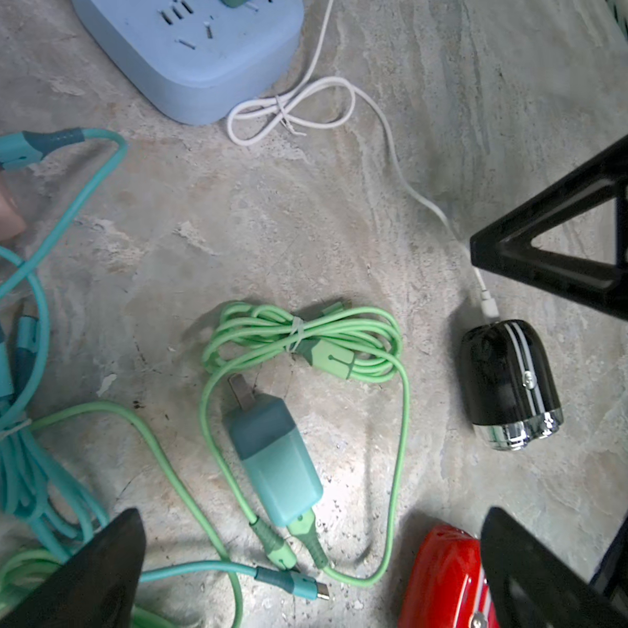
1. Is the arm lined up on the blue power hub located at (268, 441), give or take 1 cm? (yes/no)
no
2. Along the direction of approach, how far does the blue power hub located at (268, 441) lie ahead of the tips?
That'd be 47 mm.
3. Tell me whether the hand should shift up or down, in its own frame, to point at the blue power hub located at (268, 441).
It's down in the gripper's frame.
